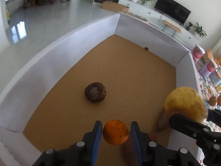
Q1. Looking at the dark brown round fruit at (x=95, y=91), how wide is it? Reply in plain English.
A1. Something like 4.3 cm.

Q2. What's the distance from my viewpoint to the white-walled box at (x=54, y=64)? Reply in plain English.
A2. 16.6 cm.

